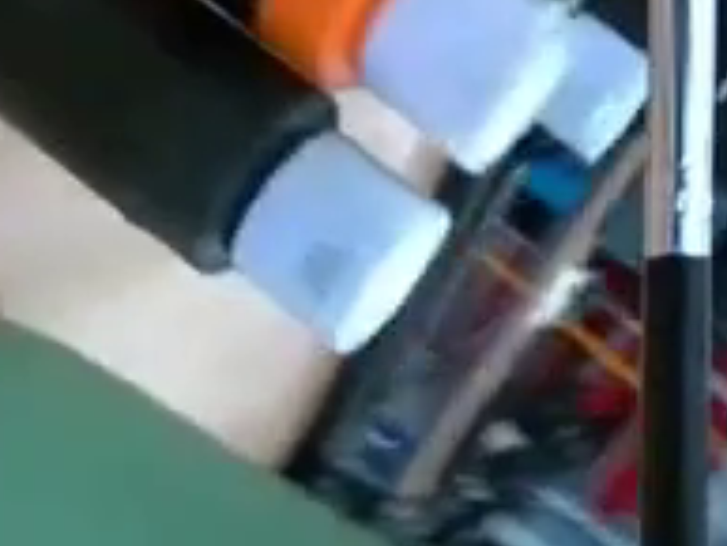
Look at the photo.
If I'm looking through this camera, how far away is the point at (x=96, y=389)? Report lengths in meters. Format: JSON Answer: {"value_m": 0.288}
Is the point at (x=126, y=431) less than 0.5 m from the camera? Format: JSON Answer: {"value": true}
